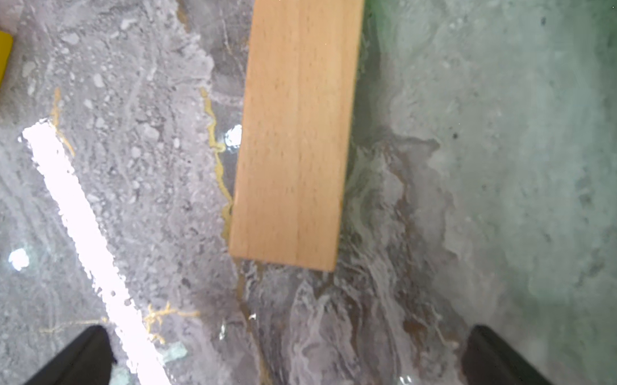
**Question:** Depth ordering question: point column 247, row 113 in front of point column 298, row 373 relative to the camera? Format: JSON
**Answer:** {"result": true}

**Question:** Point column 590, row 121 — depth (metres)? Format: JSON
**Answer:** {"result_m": 0.113}

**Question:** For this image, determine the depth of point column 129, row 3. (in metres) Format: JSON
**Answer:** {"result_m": 0.109}

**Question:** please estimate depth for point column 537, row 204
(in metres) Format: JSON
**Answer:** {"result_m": 0.117}

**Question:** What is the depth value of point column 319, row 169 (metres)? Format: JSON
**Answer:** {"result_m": 0.102}

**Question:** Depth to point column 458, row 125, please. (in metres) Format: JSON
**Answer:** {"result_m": 0.113}

